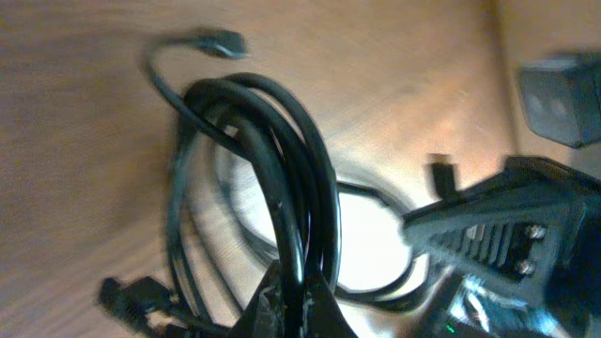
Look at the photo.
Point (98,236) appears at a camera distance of 19.7 centimetres.
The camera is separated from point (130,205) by 20.9 centimetres.
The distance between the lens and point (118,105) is 20.6 centimetres.
